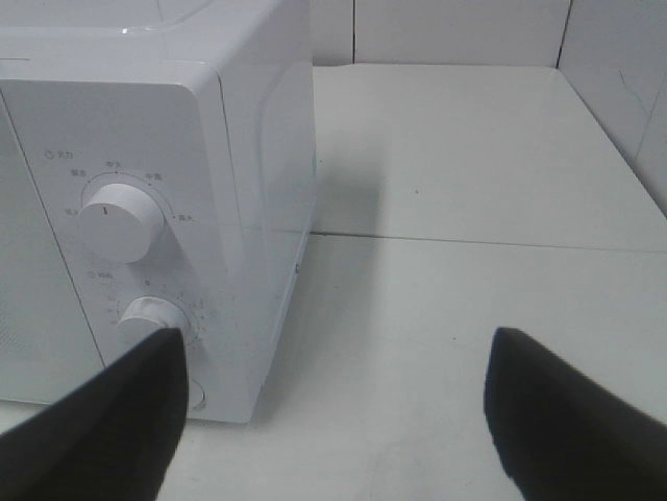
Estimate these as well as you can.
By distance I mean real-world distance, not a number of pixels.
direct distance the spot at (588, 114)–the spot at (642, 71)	20 cm
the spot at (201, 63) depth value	26 cm
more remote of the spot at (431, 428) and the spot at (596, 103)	The spot at (596, 103)
